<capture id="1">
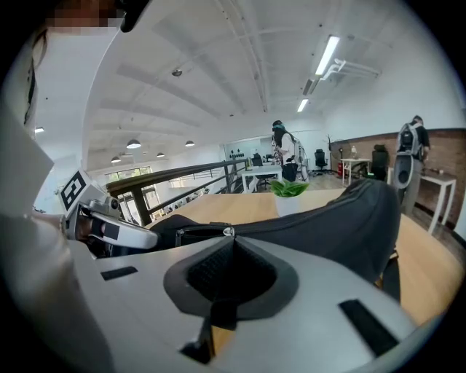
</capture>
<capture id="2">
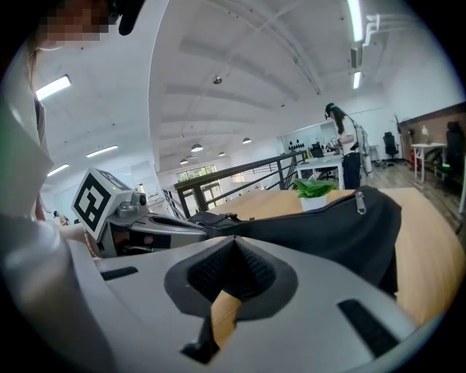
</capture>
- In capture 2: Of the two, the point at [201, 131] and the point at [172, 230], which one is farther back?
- The point at [201, 131], by depth.
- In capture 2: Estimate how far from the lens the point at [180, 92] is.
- Depth: 262.0 cm.
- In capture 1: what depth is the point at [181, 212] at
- Roughly 63.0 cm.
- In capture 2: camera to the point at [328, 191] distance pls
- Around 30.1 cm.
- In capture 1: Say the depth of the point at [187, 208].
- Roughly 67.9 cm from the viewpoint.
